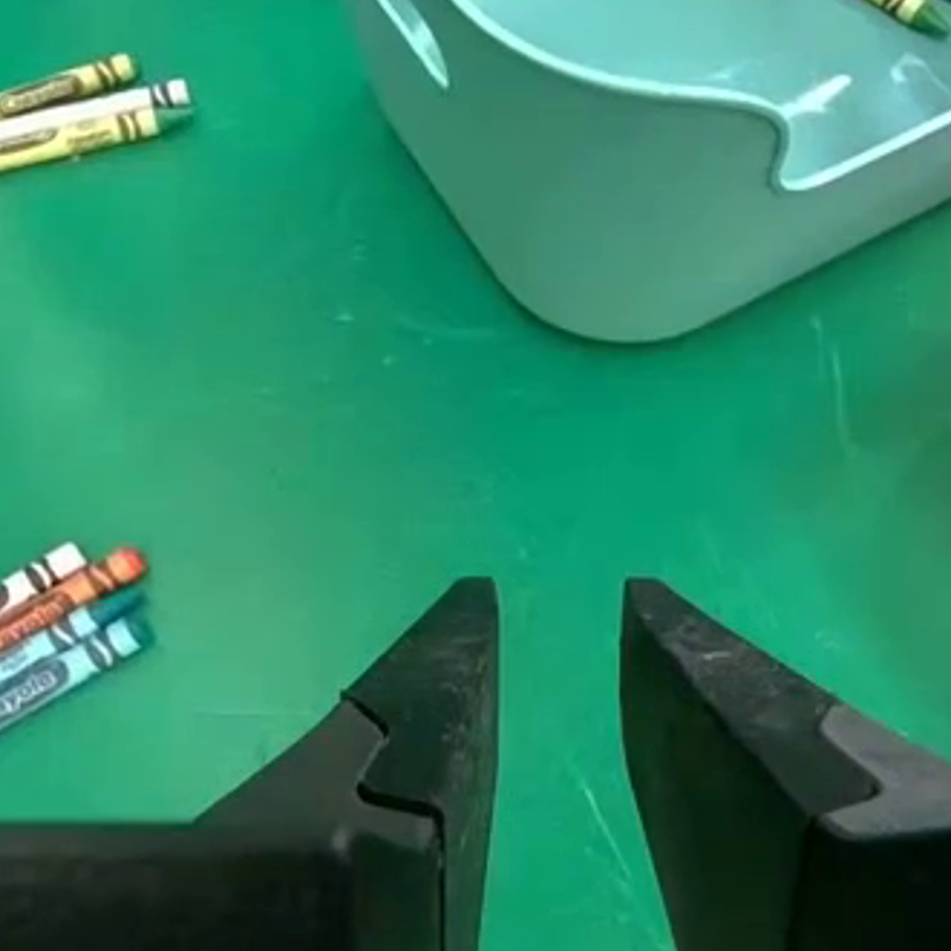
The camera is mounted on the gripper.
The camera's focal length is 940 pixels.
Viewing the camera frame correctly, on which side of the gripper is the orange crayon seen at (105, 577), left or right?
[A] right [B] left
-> B
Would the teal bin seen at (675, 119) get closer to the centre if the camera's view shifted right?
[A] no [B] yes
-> B
